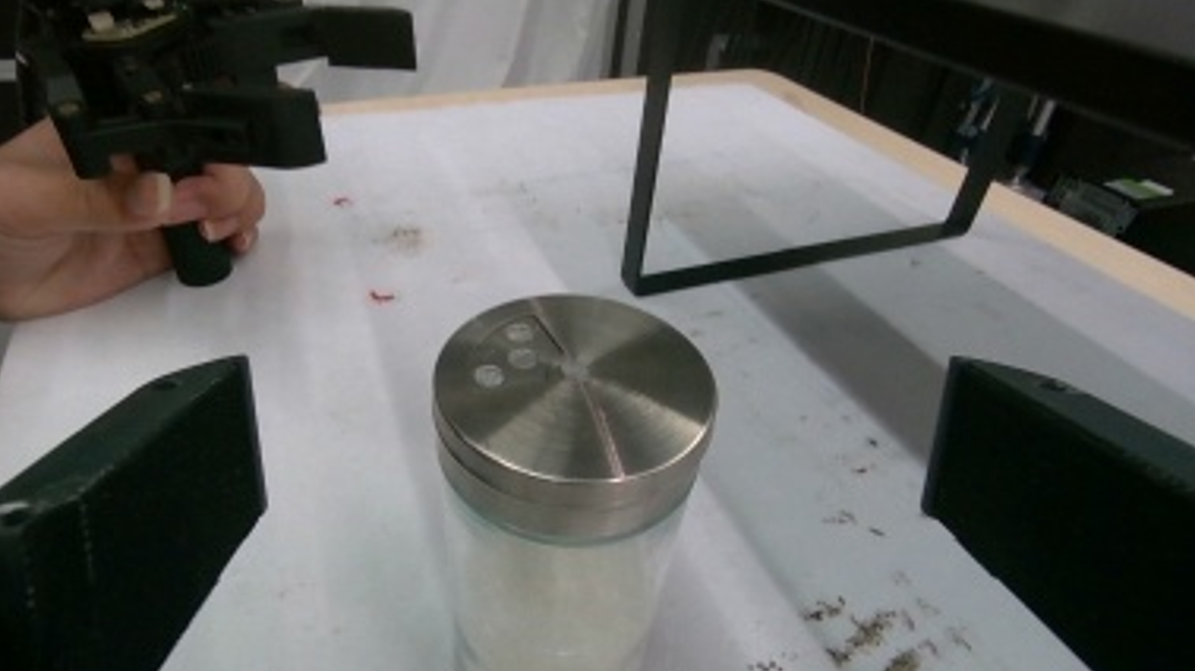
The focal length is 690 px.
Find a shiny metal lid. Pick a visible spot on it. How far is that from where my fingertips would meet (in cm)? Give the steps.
Where the fingertips would meet: pixel (583, 378), depth ~ 11.2 cm
Shiny metal lid: pixel (572, 382), depth ~ 11.6 cm
Ahead = object depth - fingertip depth = 11.6 - 11.2 = 0.4 cm
Right of the fingertips ~ -0.2 cm
Down from the fingertips ~ 0.1 cm
Total distance = sqrt(ahead**2 + right**2 + down**2) = sqrt(0.4**2 + (-0.2)**2 + 0.1**2) = 0.5 cm
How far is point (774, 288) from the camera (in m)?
0.329
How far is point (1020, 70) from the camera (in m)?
0.144
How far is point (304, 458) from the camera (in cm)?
23.3
